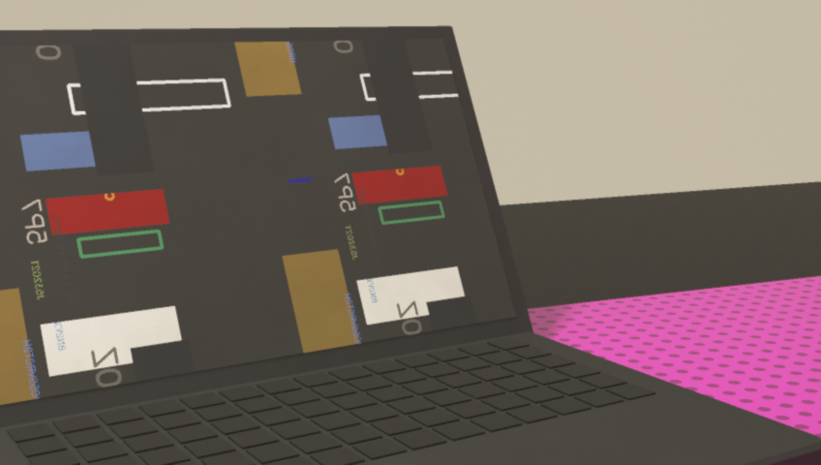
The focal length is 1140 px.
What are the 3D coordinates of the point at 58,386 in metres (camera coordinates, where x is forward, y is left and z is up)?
(0.503, 0.155, -0.068)

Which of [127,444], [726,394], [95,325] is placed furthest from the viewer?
[726,394]

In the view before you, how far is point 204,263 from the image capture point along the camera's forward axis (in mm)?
552

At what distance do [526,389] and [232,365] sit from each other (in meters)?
0.14

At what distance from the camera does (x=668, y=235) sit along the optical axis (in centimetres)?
436.2

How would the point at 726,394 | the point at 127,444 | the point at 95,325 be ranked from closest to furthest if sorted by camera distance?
the point at 127,444 < the point at 95,325 < the point at 726,394

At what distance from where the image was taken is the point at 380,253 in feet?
1.97

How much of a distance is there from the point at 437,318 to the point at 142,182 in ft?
0.55

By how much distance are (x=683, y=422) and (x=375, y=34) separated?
0.928ft

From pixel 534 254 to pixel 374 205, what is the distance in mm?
3462

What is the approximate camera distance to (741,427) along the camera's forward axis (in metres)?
0.48

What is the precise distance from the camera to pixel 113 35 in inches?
22.30

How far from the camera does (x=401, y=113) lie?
633 millimetres

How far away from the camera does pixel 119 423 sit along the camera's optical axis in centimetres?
49.0

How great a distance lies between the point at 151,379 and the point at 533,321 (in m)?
0.26

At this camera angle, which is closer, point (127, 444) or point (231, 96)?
point (127, 444)

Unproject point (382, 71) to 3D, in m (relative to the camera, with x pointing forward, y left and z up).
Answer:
(0.636, 0.015, 0.090)

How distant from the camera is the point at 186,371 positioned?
53.2cm

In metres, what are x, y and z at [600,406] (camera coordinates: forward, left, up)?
(0.505, -0.084, -0.077)

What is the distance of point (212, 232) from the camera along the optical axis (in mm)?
559

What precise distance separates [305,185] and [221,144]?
4.8 cm

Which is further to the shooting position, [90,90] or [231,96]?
[231,96]

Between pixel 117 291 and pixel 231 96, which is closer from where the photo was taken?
pixel 117 291
